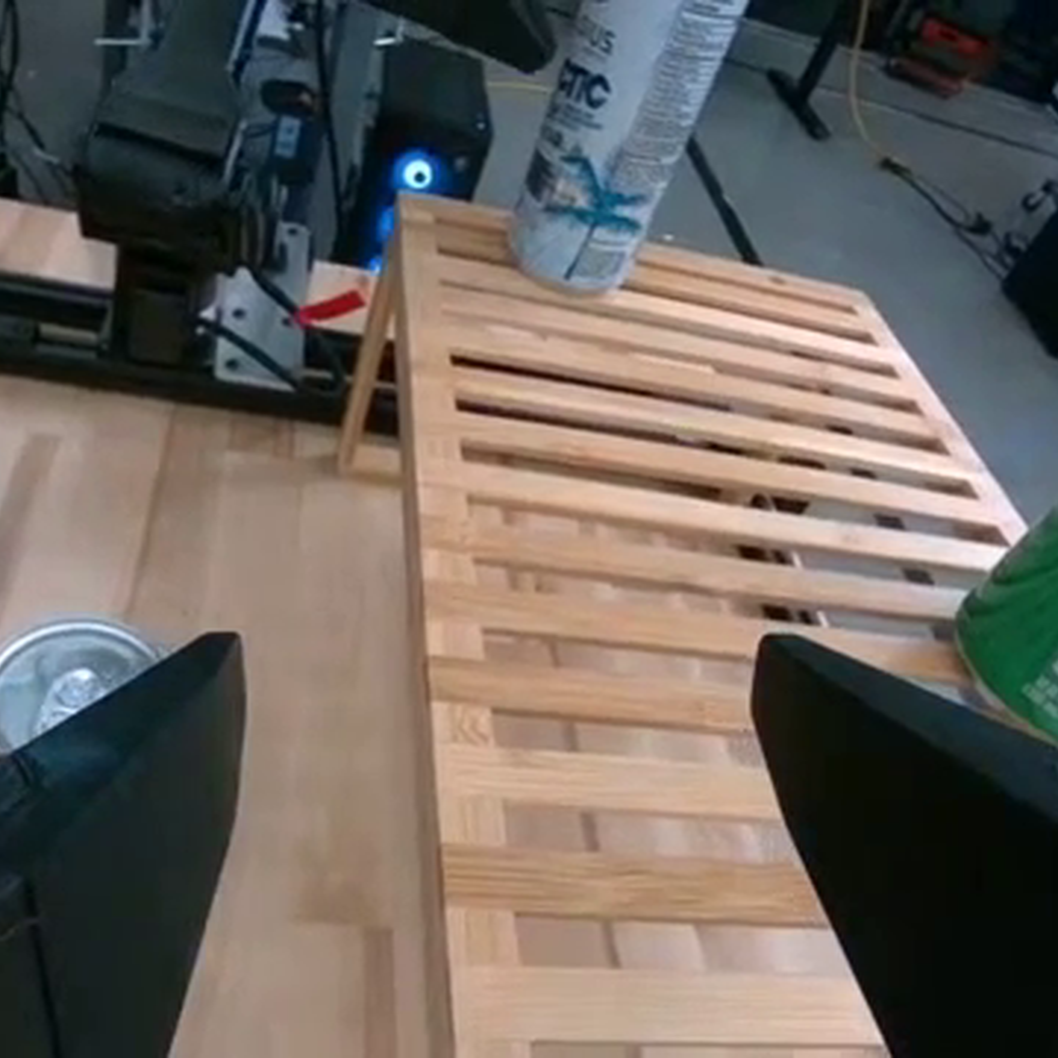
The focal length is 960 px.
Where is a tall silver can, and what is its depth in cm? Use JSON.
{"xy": [648, 48], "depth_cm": 34.3}
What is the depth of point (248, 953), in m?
0.352
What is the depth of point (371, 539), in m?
0.521
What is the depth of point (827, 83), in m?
4.649
